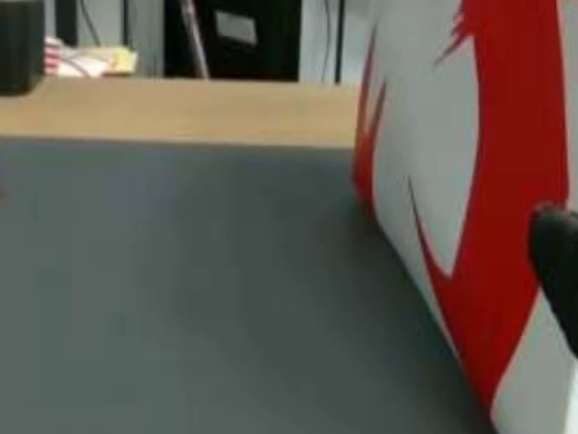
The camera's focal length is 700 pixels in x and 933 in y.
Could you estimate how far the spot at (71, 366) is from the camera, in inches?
12.3 inches

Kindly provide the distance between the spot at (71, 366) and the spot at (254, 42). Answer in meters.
2.492 meters

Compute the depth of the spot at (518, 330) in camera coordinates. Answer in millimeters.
269 millimeters

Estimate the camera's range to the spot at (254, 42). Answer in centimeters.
273.9 centimeters

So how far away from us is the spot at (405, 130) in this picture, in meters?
0.382 meters

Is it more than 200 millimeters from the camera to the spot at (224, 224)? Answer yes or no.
Yes

